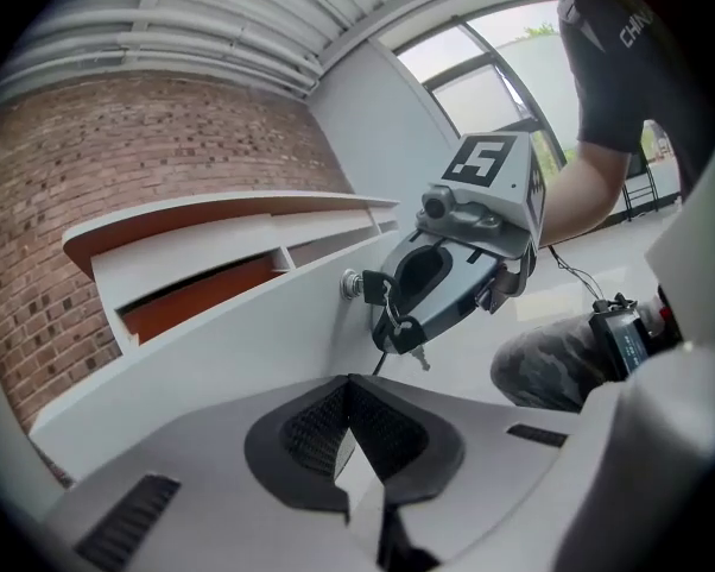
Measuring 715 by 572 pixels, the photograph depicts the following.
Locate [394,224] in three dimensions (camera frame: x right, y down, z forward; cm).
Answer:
(22.5, -36.9, 103.6)

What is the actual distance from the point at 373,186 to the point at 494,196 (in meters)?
1.950

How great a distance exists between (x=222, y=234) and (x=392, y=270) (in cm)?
27.7

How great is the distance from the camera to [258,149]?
1.019m

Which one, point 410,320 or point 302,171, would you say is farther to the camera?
point 302,171

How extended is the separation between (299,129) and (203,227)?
195.1 cm

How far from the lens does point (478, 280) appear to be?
0.109 metres

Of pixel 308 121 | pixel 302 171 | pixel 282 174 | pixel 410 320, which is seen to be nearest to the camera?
pixel 410 320

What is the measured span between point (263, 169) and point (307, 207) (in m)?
0.997

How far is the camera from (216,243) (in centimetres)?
23.8

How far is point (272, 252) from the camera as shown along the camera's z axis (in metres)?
0.358

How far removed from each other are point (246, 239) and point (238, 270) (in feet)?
0.197

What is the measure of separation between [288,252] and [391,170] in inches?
68.39

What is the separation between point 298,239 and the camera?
1.383ft

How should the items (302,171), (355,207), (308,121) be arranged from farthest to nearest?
(308,121), (302,171), (355,207)

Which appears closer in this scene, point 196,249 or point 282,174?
point 196,249

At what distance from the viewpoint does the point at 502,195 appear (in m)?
0.098

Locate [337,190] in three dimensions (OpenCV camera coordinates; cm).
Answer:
(-19.0, -94.7, 165.7)

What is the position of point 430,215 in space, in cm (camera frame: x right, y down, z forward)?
(6.6, -6.3, 15.0)

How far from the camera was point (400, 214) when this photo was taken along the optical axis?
1.773 m

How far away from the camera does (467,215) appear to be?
0.415 ft

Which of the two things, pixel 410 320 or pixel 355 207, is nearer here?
pixel 410 320

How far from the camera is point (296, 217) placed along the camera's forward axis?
427 millimetres
